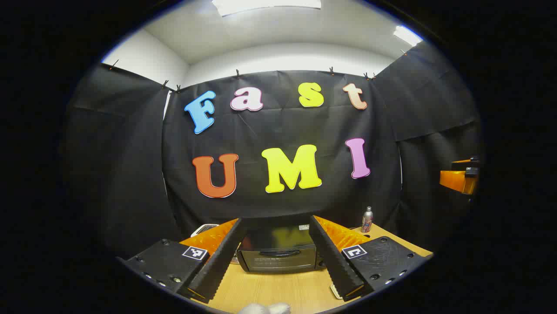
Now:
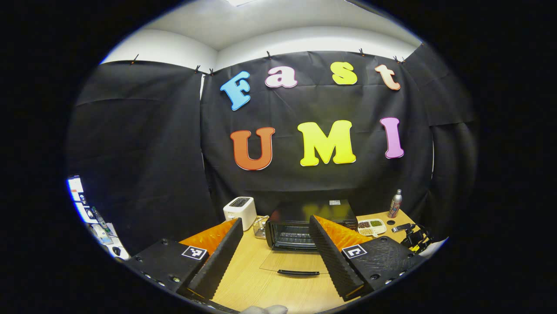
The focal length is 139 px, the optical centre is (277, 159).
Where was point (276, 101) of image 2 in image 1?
[240, 126]
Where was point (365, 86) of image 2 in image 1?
[331, 107]
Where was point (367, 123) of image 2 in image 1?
[333, 145]
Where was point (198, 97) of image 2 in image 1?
[161, 116]
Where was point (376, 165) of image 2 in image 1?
[343, 186]
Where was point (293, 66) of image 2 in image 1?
[260, 88]
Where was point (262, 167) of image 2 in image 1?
[226, 195]
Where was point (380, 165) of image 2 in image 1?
[347, 185]
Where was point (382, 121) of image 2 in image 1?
[347, 143]
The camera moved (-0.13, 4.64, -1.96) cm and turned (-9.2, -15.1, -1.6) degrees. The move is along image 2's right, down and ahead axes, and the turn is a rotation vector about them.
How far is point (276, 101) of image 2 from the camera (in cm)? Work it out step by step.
Same point in image 1: (240, 126)
Lens distortion: too large to triangulate
Depth by eye ≈ 83.0 cm
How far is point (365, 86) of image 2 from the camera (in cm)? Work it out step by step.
Same point in image 1: (331, 107)
Lens distortion: too large to triangulate
Depth by eye ≈ 68.5 cm
